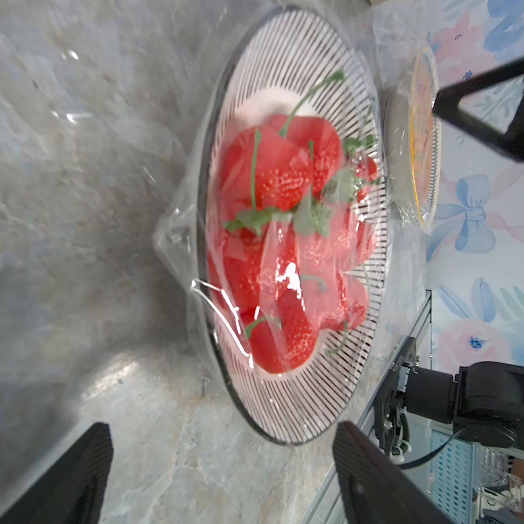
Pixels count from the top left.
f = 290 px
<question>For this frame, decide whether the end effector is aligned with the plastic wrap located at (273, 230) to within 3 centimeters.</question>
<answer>No</answer>
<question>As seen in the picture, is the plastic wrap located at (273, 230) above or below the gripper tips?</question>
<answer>Above.</answer>
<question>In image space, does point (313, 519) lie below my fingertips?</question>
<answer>Yes.</answer>
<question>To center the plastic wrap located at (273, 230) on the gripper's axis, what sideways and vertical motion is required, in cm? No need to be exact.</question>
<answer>2 centimeters right; 4 centimeters up.</answer>
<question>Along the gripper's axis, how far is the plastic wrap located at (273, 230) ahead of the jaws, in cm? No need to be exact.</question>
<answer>6 centimeters forward.</answer>
